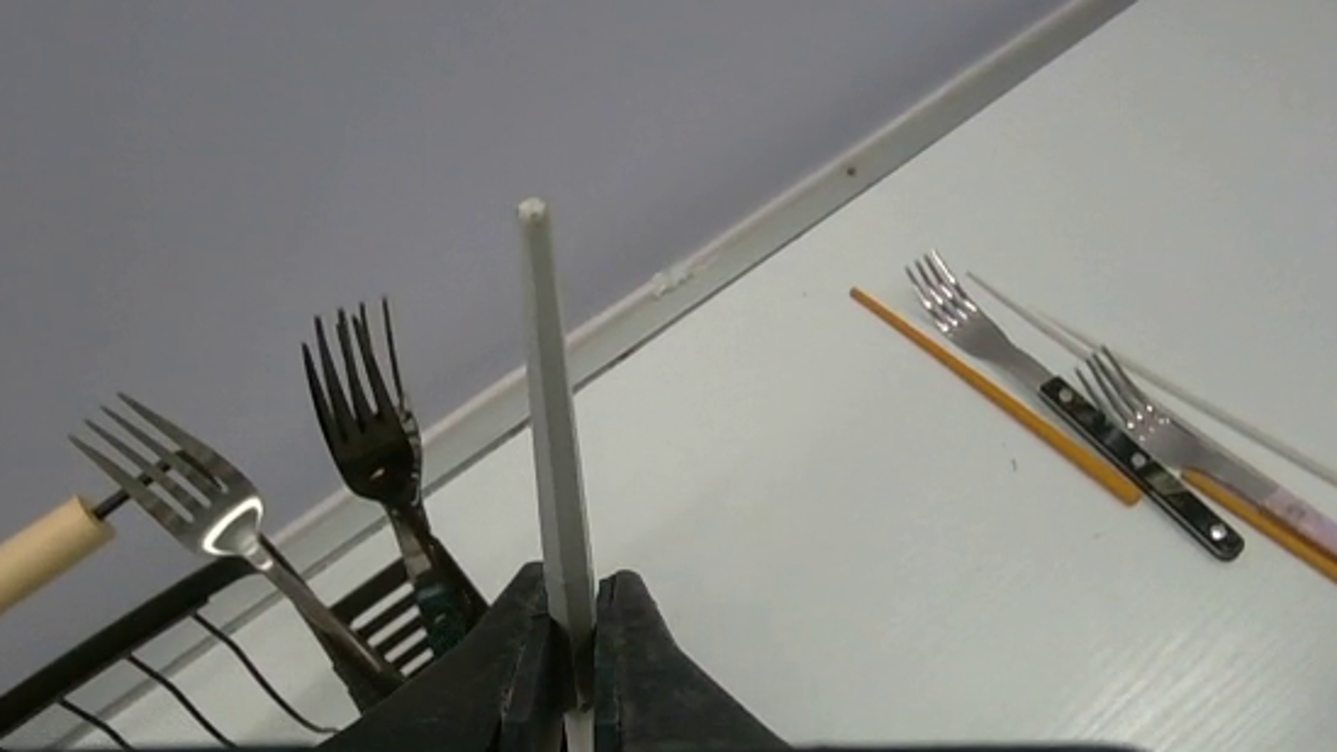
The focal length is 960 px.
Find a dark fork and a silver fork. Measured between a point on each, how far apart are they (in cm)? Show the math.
Dark fork: pixel (368, 429), depth: about 28.2 cm
Silver fork: pixel (953, 310), depth: about 51.7 cm
Offset across the image: about 26.6 cm
Depth offset = 51.7 - 28.2 = 23.5 cm
Distance = sqrt(offset across the image^2 + depth offset^2) = sqrt(26.6^2 + 23.5^2) = 35.5 cm
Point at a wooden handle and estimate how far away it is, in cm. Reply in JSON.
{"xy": [13, 570], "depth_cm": 28.9}
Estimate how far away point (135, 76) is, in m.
0.35
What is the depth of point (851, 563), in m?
0.45
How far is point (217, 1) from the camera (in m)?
0.35
